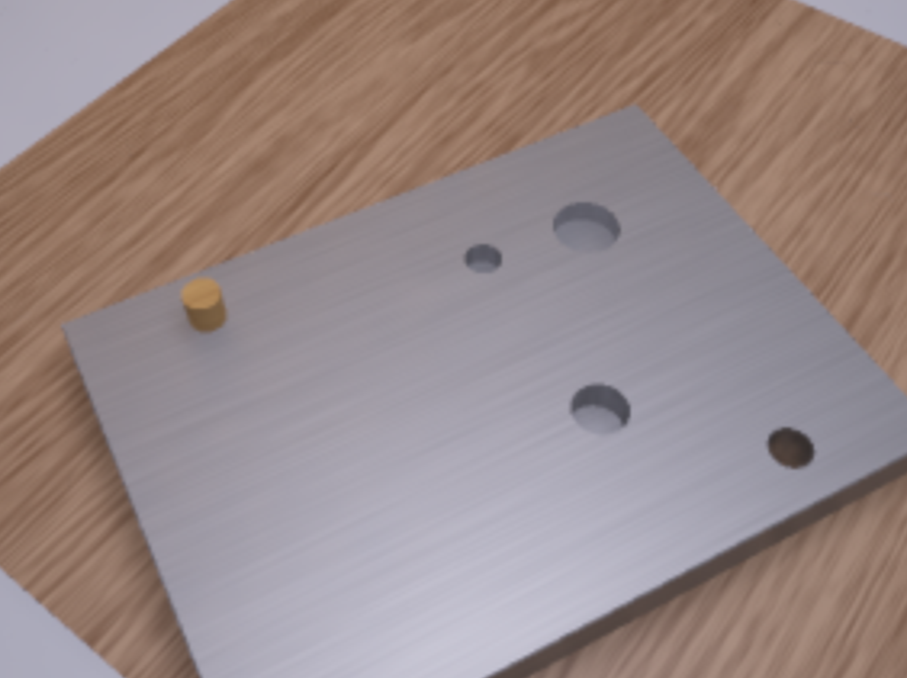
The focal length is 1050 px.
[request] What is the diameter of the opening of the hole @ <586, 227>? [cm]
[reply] 2
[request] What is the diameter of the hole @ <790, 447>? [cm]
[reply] 1
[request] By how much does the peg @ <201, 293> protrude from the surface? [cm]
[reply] 1
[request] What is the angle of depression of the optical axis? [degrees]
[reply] 55
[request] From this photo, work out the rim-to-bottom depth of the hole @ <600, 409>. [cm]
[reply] 1
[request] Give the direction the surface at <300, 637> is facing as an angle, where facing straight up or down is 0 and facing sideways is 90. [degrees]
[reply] 0
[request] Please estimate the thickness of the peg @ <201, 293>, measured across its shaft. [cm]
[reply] 1
